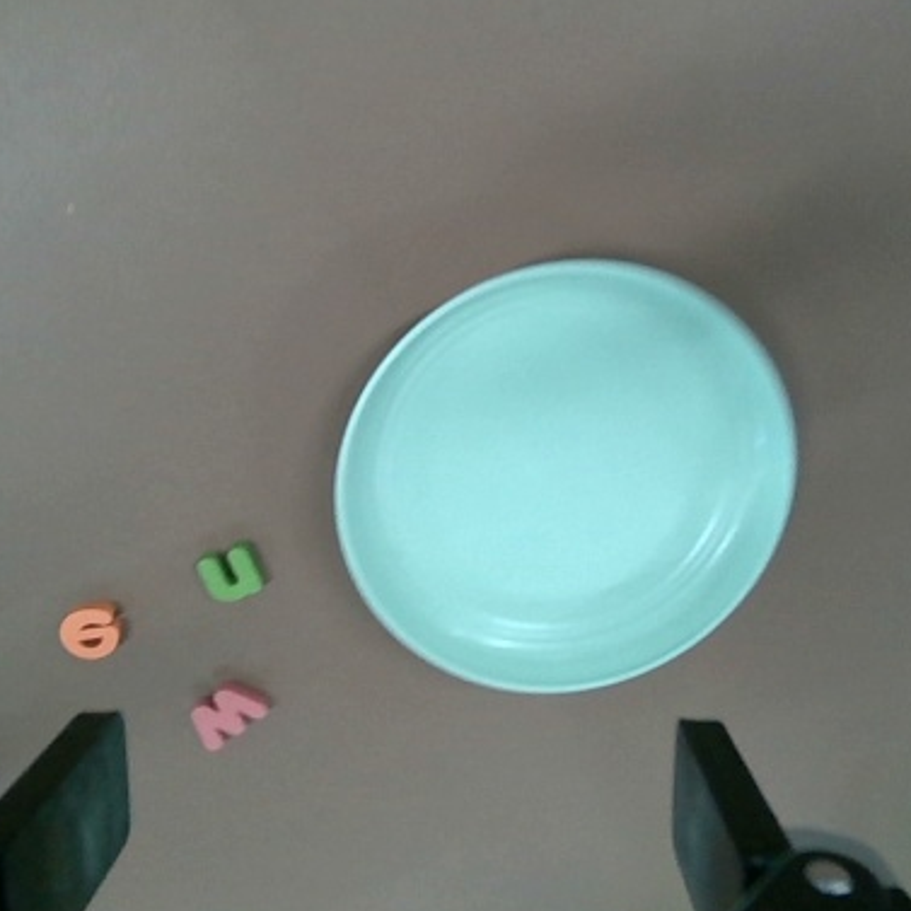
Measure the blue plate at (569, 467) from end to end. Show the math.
Physical span ≈ 19.7 cm
Endpoints: (337, 477), (793, 477)
Span in the image = 793 - 337 = 456 px
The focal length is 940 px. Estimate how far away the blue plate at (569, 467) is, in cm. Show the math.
Depth = focal length * physical span / span in the image = 940 * 19.7 / 456 = 40.6 cm
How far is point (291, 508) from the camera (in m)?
0.417
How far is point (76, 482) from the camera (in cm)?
40.5
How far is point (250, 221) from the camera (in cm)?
37.7
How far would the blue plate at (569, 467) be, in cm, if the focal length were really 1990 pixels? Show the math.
Depth = focal length * physical span / span in the image = 1990 * 19.7 / 456 = 86.0 cm
